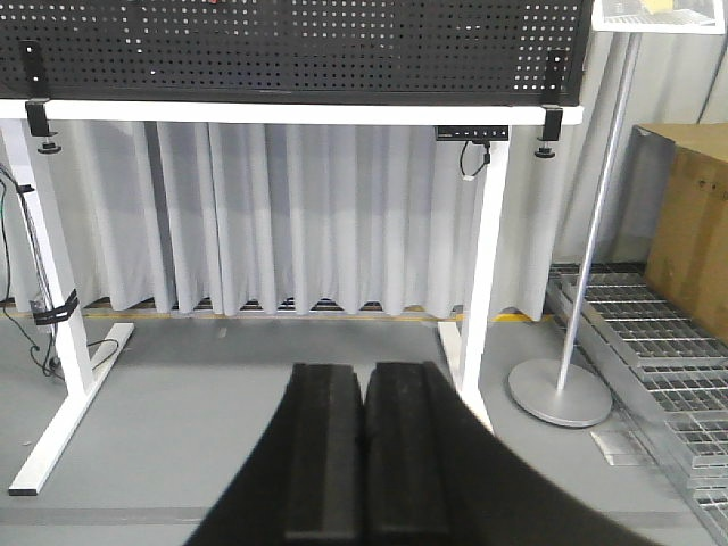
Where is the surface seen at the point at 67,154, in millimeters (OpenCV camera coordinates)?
(-909, -312, 1745)

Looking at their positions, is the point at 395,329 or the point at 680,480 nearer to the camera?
the point at 680,480

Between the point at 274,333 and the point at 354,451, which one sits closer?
the point at 354,451

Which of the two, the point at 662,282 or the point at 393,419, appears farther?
the point at 662,282

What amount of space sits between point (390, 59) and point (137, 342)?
4.291 ft

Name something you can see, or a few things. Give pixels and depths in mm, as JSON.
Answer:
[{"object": "pole stand", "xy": [557, 394], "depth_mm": 1588}, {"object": "table", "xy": [283, 113], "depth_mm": 984}]

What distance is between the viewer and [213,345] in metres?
1.816

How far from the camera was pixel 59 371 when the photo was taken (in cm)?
165.5

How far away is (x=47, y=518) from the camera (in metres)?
1.224

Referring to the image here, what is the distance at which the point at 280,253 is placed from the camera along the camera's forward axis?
6.247 feet

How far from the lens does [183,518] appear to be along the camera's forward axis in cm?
122.8

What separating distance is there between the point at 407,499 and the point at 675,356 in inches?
66.50

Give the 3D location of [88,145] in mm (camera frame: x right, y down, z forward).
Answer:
(-823, -331, 1696)

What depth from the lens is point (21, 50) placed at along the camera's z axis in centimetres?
93.0

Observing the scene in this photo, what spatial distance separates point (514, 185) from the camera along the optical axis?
1.825 m

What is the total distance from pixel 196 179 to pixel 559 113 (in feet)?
3.783

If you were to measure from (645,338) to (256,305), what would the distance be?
1243 mm

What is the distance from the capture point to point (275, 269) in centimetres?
190.9
